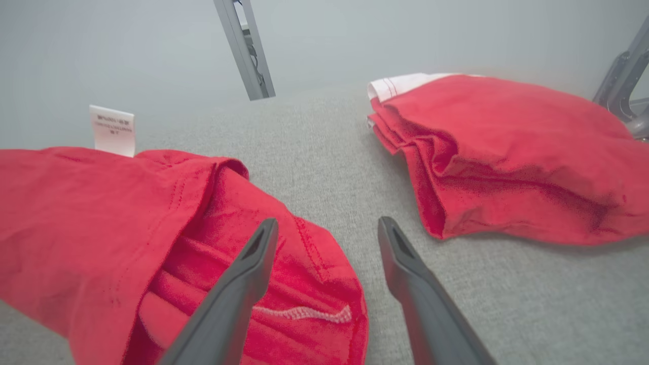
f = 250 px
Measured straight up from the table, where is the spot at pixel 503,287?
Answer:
0.0 cm
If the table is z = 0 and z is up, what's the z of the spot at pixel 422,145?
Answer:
4.4 cm
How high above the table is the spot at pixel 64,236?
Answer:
4.6 cm
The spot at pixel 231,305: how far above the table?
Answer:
6.7 cm
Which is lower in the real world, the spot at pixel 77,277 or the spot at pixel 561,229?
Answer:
the spot at pixel 561,229
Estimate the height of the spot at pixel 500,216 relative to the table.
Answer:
2.1 cm
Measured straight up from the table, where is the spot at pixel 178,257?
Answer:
2.0 cm
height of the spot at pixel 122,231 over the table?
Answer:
3.7 cm
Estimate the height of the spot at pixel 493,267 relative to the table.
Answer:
0.0 cm
